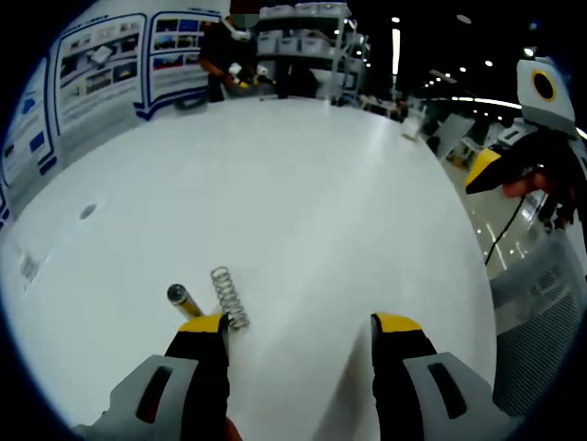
Estimate depth: the spot at pixel (138, 177). Measure in centimeters. Leave out the unit. Answer: 25.4
depth of the spot at pixel (157, 96)
Measure in centimeters. Leave out the unit. Answer: 126.7
Range to the spot at pixel (221, 188)? Measure in centimeters. Leave out the unit. Answer: 24.6
Note to self: check how much farther the spot at pixel (442, 159) is from the camera than the spot at pixel (263, 139). Measure in centimeters. Leave out the unit. Answer: 34.6
